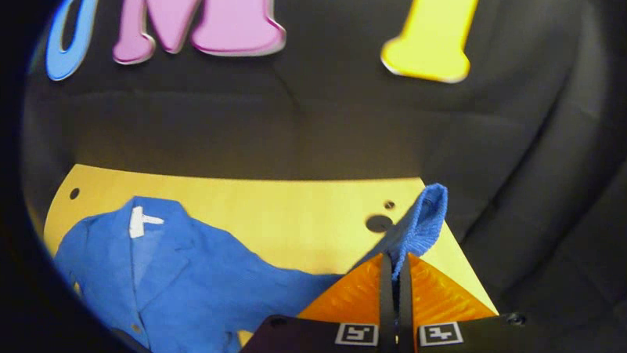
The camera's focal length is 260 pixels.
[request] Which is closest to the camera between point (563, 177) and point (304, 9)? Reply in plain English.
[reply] In the depth comparison of point (563, 177) and point (304, 9), the closer one is point (304, 9).
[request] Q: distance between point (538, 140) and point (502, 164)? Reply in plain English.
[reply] The straight-line distance between point (538, 140) and point (502, 164) is 12.9 centimeters.
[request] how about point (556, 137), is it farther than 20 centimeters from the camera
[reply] Yes
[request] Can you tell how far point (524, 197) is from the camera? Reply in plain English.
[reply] Point (524, 197) appears at a camera distance of 51.6 centimeters.
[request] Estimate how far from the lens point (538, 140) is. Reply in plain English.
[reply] Measured from the camera, point (538, 140) is 44.6 centimeters away.
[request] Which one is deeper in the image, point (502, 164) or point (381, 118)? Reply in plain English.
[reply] Between point (381, 118) and point (502, 164), the object deeper in the scene is point (502, 164).
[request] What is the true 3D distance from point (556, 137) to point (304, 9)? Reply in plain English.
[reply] Measured in 3D, the distance from point (556, 137) to point (304, 9) is 65.1 centimeters.
